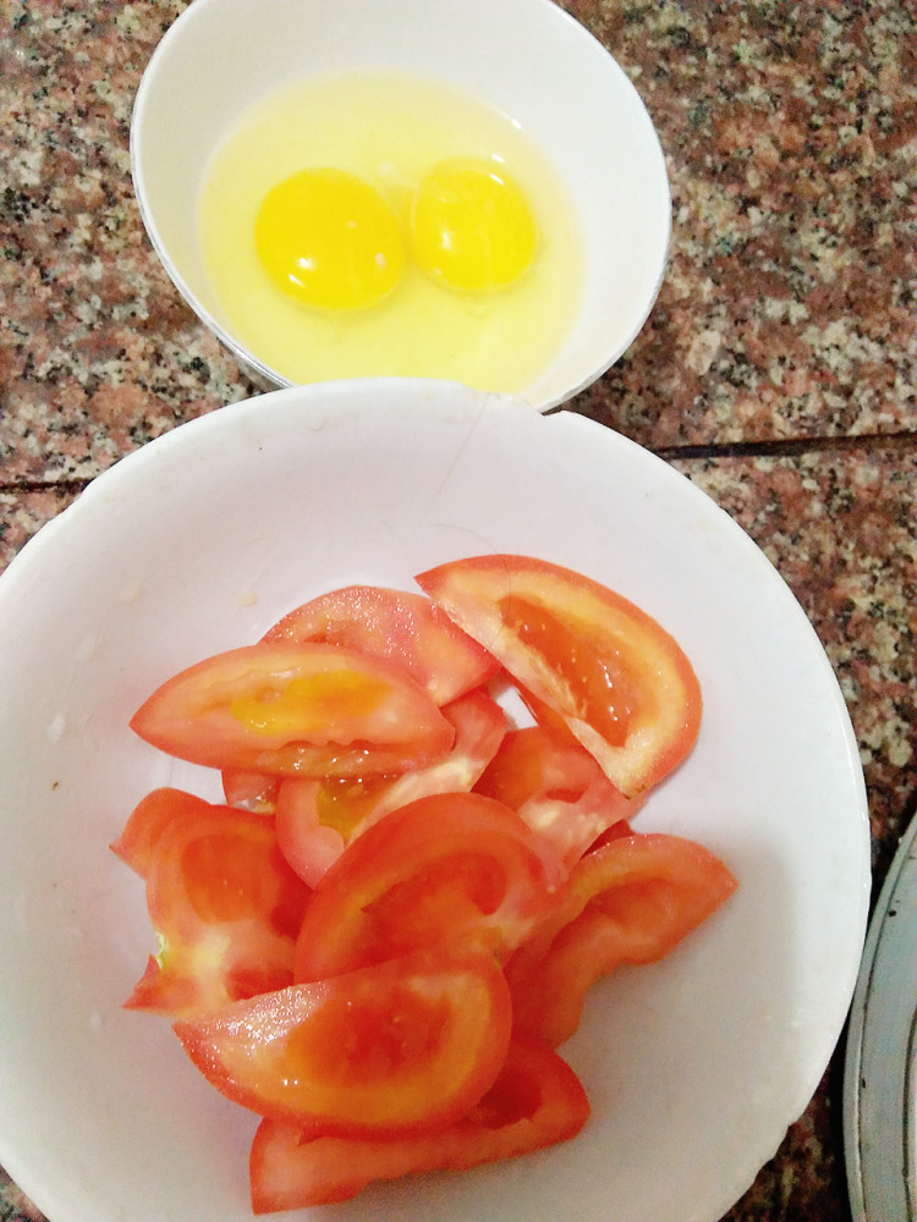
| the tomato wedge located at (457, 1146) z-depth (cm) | 23 |
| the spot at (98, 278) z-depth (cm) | 31 |
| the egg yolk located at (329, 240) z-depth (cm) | 29 |
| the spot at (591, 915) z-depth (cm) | 25 |
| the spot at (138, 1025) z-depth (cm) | 24 |
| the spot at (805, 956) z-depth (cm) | 23 |
